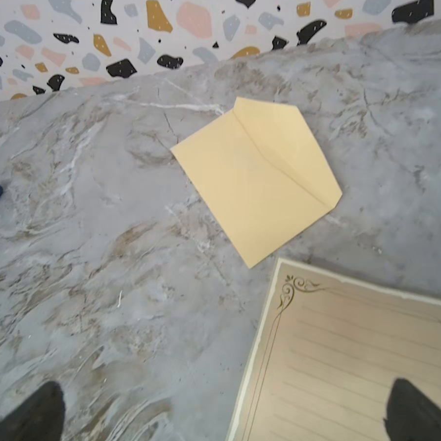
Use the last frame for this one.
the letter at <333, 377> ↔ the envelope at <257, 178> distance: 21.6 cm
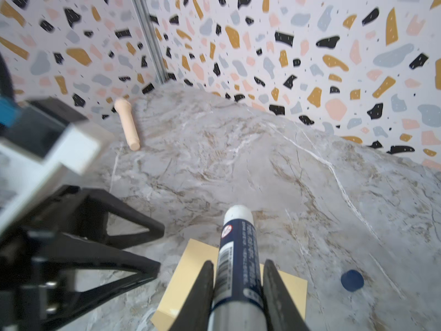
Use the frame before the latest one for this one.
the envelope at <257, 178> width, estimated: 14.6 cm
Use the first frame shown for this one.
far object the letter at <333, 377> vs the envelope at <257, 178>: The envelope
